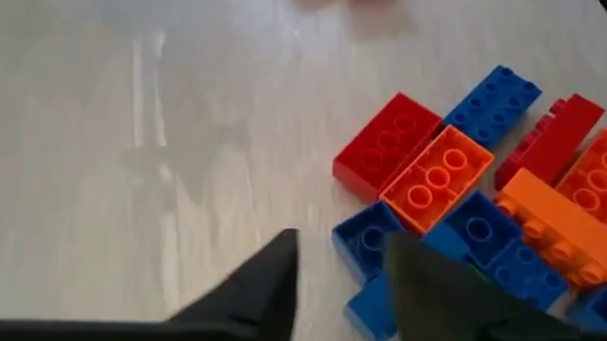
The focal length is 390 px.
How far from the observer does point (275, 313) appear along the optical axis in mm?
74

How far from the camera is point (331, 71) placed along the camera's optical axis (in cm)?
28.0

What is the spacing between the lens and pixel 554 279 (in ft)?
0.626

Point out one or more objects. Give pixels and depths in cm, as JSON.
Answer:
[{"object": "red block", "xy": [388, 143], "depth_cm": 23.0}, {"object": "small blue block", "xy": [371, 241], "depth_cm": 20.1}, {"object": "orange block", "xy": [437, 179], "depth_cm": 21.7}]

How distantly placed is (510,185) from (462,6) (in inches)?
6.80

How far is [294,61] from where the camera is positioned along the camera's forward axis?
28.5 centimetres

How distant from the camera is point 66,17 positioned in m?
0.312

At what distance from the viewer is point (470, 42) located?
29.1 centimetres

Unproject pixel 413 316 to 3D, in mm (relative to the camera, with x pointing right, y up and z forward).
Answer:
(23, -31, 82)

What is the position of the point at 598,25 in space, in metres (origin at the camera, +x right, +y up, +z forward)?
(0.221, 0.108, 0.297)

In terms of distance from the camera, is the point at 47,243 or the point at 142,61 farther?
the point at 142,61

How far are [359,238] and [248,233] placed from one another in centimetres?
6.5

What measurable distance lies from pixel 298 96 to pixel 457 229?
5.33 inches

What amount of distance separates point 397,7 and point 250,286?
29.2 cm

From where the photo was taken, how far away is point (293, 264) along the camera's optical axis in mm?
93

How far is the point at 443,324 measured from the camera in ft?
0.222

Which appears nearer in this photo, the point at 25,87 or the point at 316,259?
the point at 316,259

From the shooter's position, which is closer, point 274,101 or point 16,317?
point 16,317
